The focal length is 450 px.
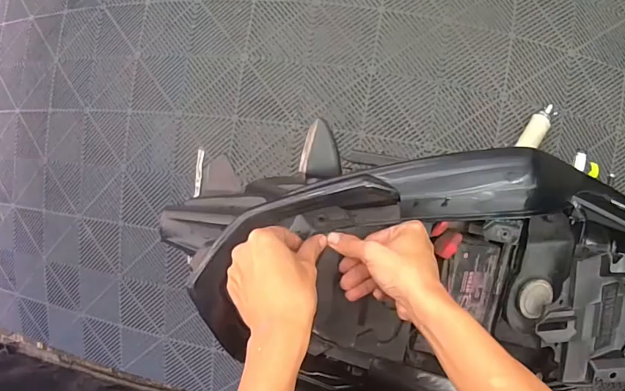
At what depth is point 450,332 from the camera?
0.363m

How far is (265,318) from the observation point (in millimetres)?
376

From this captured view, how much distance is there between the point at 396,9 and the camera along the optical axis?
126.3cm

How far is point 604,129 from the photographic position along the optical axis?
1.169 metres

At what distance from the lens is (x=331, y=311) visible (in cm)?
49.4

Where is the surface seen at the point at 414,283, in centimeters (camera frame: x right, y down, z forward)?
(9.1, 7.7, 39.1)

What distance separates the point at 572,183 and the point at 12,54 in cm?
195.8

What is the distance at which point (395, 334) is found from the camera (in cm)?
50.4

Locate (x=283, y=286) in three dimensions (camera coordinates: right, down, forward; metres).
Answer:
(-0.025, 0.078, 0.384)

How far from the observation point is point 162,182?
145.5 cm

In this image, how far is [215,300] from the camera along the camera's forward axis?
0.434 metres

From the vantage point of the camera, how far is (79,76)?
1.467 meters

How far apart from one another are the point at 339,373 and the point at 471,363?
0.642 ft

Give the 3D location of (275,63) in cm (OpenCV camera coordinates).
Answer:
(-11.4, -41.3, 135.8)

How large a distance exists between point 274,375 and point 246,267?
0.343 ft
